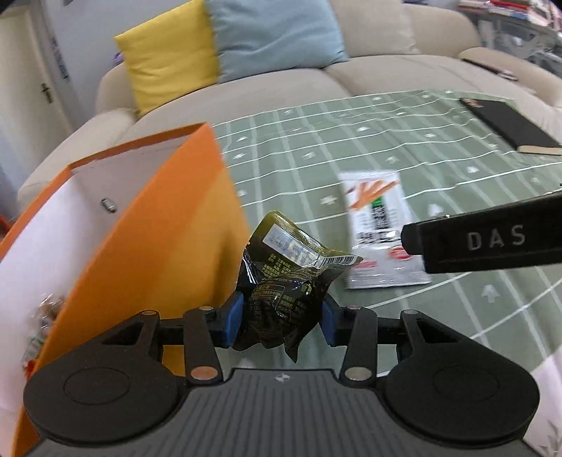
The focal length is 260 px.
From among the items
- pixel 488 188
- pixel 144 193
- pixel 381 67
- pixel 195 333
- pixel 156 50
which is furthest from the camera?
pixel 156 50

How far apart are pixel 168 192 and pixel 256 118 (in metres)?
0.394

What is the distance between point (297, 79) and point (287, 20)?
0.297 meters

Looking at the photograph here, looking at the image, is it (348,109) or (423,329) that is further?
(348,109)

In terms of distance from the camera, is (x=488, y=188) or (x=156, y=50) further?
(x=156, y=50)

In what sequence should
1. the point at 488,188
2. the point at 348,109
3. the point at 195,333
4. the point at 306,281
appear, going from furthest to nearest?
the point at 348,109
the point at 488,188
the point at 306,281
the point at 195,333

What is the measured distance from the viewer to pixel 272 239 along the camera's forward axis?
0.569ft

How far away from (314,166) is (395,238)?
5.79 inches

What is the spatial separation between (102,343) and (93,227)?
26.9 centimetres

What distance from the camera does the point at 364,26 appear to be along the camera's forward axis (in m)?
0.702

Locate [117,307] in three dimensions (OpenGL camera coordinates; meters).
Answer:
(-0.072, -0.032, -0.095)

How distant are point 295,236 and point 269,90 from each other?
52.6 cm

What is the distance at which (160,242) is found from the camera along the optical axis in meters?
0.124

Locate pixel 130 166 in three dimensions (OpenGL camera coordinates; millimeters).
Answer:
(-142, 64, -210)

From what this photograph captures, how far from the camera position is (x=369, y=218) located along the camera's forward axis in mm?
217

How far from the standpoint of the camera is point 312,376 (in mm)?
60

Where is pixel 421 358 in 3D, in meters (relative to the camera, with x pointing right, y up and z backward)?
(0.039, -0.035, -0.061)

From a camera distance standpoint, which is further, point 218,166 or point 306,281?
point 218,166

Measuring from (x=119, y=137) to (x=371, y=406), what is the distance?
0.975 m

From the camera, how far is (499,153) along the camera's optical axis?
0.260 metres

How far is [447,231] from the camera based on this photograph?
0.095 m

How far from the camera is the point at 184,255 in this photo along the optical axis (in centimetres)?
14.5

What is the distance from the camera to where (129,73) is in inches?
29.92
